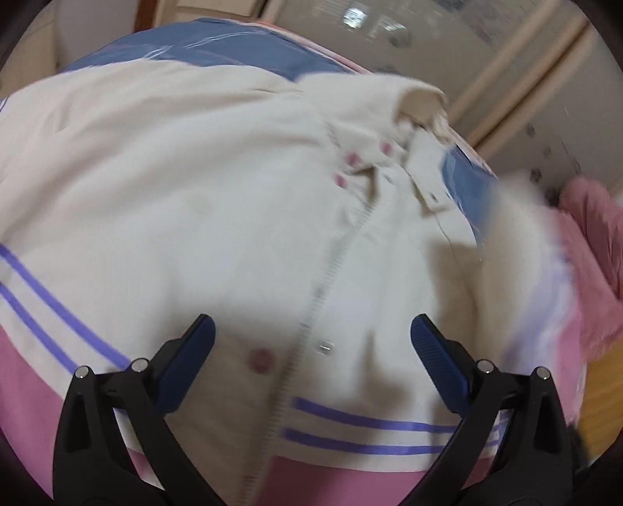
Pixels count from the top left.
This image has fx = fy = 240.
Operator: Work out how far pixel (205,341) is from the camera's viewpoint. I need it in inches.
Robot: ~3.7 in.
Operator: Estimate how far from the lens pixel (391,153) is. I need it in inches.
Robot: ~10.2 in.
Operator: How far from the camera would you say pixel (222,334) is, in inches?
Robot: ~4.8 in.
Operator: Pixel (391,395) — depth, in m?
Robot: ~0.142 m.
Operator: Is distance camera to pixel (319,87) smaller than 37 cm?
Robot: Yep.
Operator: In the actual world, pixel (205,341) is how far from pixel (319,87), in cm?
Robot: ~27.9 cm.
